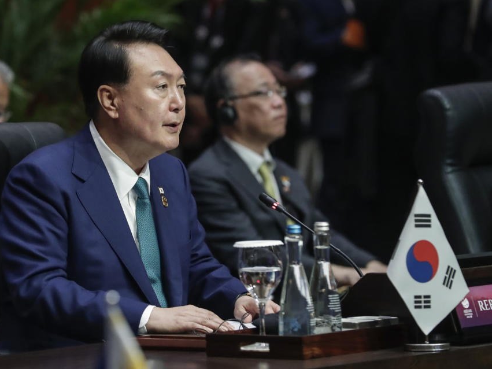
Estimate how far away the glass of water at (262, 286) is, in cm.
627.4
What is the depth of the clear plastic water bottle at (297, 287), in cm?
620.8
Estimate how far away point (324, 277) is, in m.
6.263
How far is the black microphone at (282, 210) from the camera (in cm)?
663.4
